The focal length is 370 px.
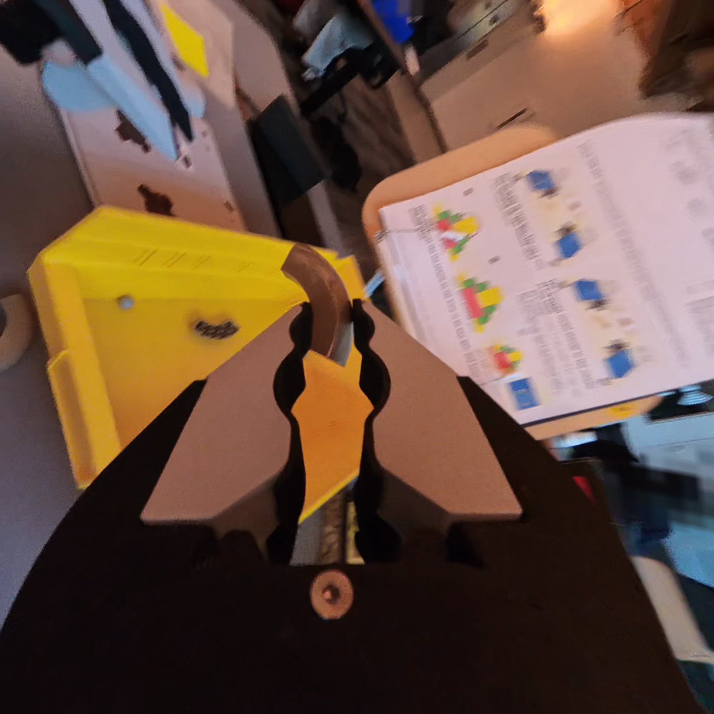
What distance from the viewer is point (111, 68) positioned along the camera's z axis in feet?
0.614

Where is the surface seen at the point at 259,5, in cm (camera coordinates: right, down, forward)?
(-66.8, -240.3, 233.6)

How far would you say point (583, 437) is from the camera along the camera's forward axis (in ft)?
6.912

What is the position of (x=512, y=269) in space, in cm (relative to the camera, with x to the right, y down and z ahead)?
(17.1, -10.0, 41.1)

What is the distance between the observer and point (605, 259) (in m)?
0.393

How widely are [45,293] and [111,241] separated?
0.049 metres

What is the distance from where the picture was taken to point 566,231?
0.401 m

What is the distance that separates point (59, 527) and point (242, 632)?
0.126 feet

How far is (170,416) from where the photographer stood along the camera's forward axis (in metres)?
0.083

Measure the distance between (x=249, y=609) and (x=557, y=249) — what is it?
44.6 centimetres

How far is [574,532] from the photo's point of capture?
65 millimetres

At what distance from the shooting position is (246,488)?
0.068 meters

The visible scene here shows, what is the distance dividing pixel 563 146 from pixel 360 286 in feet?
0.880

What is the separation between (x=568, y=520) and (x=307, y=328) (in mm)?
87

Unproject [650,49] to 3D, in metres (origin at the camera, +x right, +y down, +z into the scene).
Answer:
(3.642, -3.862, 4.576)

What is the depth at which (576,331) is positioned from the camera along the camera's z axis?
395mm

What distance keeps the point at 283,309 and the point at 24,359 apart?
0.878ft

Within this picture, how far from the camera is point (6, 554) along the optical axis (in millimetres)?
198
